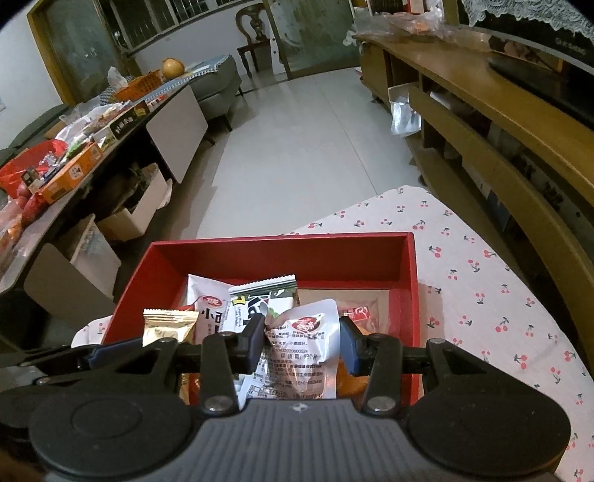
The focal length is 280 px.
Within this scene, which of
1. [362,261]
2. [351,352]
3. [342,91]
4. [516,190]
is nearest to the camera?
[351,352]

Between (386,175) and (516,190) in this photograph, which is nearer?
(516,190)

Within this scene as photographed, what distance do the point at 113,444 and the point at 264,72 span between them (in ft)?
10.197

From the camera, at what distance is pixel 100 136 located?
0.567 meters

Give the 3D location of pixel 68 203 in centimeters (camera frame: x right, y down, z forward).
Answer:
(-47.7, -11.5, 41.6)

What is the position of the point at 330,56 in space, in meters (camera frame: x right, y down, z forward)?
(0.270, -1.716, 1.873)

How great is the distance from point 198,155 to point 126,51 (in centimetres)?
281.1

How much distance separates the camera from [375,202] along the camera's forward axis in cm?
34.3

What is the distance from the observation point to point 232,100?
4.682ft

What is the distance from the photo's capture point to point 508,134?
0.895 ft

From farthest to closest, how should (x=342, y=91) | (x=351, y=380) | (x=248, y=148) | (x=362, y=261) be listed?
(x=342, y=91), (x=248, y=148), (x=362, y=261), (x=351, y=380)

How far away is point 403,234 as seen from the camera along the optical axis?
8.34 inches

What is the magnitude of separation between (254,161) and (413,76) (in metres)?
0.728

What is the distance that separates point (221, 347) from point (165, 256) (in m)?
0.258

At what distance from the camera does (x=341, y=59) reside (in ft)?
6.174

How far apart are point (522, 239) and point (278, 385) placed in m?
0.514

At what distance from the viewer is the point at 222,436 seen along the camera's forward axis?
0.148ft

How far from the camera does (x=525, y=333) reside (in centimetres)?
18.8

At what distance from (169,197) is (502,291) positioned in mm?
891

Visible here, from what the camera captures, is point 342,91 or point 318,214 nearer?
point 318,214

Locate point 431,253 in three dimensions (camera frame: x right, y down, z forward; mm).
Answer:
(143, -7, 274)

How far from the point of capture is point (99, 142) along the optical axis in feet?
1.858
